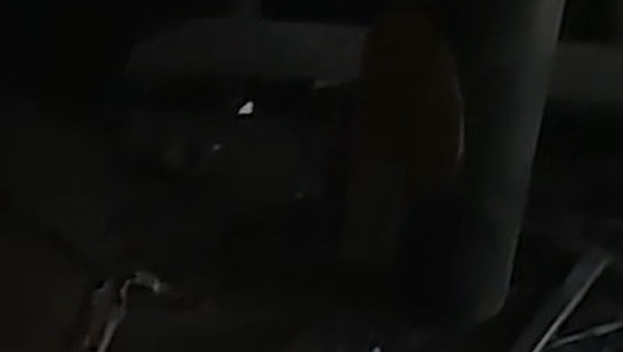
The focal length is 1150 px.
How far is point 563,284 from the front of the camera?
1.833 feet

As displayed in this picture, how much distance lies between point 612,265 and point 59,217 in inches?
57.46

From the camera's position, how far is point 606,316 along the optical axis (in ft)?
1.809

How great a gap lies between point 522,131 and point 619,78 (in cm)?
15.0

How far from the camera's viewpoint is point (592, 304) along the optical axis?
1.817 ft

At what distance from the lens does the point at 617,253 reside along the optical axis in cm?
57.9

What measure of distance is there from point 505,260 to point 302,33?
0.143 meters

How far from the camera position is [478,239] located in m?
0.520

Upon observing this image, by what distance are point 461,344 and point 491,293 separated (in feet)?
0.096

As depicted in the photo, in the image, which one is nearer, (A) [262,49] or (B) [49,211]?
(A) [262,49]

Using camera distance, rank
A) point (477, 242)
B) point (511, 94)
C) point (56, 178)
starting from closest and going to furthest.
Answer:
point (511, 94), point (477, 242), point (56, 178)

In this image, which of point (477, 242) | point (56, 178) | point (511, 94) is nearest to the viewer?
point (511, 94)

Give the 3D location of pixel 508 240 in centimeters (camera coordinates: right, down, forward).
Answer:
(8.7, 2.9, 51.6)

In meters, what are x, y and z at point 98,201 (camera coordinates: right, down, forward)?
(-0.351, 0.042, 1.890)

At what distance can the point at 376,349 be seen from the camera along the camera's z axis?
0.535 metres

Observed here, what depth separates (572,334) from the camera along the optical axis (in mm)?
541

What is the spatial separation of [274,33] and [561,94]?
0.144m

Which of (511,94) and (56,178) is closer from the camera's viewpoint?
(511,94)

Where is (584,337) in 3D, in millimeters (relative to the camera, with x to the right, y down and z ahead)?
(127, 75, 541)

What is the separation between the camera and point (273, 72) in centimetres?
55.4

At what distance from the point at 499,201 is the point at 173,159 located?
1.280m

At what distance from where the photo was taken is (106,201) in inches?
74.45

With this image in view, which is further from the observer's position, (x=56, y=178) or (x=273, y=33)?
(x=56, y=178)
